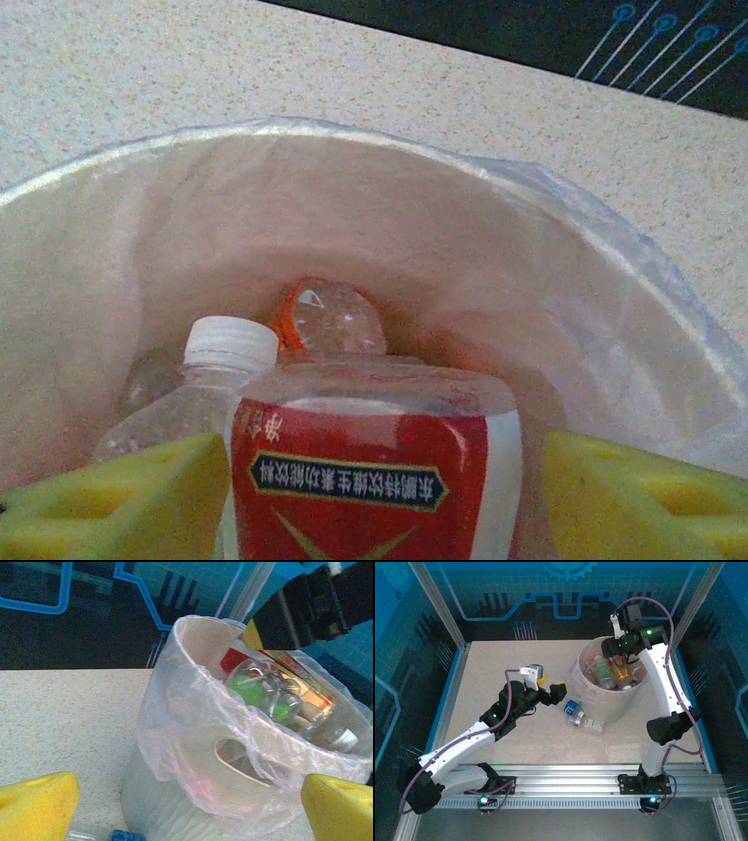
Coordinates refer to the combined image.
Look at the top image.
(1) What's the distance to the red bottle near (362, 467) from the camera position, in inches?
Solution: About 3.4 inches from the camera.
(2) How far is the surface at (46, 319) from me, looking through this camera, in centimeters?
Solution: Looks like 14.9 centimeters.
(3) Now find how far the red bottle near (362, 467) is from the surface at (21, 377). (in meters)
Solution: It's about 0.136 meters.
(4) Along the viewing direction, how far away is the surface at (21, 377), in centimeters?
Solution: Close to 15.4 centimeters.
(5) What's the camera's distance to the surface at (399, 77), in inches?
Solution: That's 18.1 inches.
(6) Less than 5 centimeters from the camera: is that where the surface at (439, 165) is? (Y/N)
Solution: N
